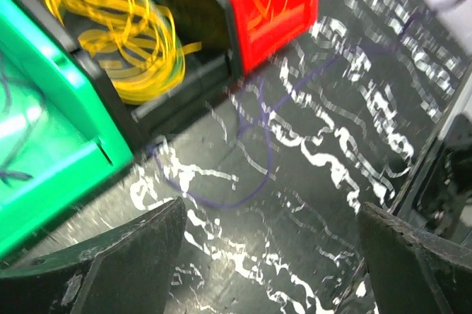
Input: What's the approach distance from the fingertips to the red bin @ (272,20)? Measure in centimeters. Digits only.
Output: 21.0
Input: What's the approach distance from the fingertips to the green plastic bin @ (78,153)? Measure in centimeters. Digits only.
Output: 5.0
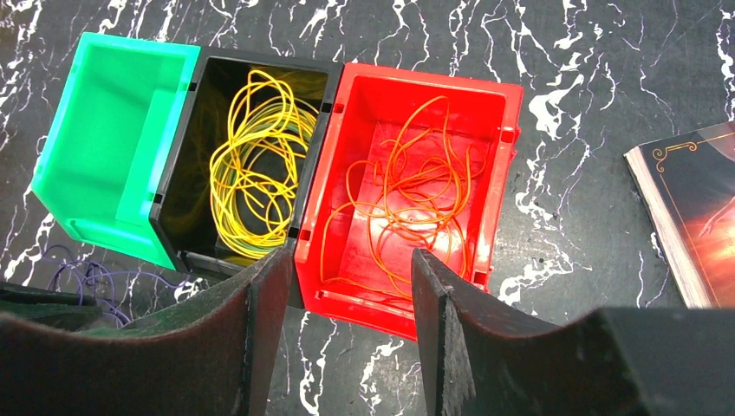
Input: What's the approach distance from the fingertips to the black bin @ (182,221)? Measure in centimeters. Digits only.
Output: 10.6
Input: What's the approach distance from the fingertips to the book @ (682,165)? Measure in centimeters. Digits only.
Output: 10.8
